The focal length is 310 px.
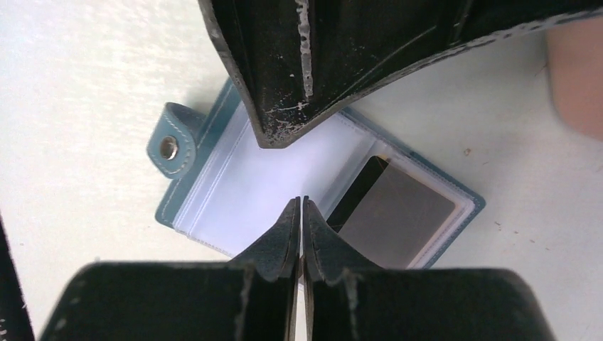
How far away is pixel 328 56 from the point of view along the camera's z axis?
92 millimetres

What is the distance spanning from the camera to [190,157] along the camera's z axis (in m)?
0.13

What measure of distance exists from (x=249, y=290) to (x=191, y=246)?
15.7cm

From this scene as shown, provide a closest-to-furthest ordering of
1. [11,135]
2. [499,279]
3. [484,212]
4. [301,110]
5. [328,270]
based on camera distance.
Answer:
[499,279], [328,270], [301,110], [11,135], [484,212]

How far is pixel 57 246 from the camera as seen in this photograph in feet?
0.56

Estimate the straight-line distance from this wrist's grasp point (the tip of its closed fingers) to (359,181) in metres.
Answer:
0.04

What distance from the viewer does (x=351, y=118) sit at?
155 mm

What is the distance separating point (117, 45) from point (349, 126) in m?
0.11

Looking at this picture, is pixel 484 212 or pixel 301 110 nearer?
pixel 301 110

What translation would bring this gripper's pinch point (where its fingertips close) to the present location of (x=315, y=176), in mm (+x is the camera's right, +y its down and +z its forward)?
(8, -14, 13)

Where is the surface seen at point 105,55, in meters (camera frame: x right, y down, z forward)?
(-0.089, -0.052, 0.136)

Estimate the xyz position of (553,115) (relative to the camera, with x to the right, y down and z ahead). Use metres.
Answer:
(0.137, -0.030, 0.166)

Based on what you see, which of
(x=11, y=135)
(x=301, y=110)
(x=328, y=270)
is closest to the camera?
(x=328, y=270)

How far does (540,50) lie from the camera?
0.500 ft

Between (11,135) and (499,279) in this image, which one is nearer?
(499,279)

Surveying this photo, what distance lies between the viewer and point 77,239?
0.17m

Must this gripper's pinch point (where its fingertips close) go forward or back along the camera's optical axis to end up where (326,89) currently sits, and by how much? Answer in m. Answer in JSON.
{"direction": "back", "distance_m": 0.047}

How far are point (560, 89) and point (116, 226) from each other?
0.25 metres

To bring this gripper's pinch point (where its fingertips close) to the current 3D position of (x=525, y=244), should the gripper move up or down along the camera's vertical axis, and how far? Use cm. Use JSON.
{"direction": "down", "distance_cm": 3.1}

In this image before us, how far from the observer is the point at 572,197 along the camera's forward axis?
18.7 cm

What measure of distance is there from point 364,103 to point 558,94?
0.10 metres

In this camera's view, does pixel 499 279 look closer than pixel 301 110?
Yes

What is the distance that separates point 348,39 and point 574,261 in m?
0.23

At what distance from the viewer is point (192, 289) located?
3.2 centimetres

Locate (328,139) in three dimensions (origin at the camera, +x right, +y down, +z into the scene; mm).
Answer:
(13, -16, 157)

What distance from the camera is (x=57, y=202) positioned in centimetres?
16.0

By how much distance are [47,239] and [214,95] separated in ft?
0.41
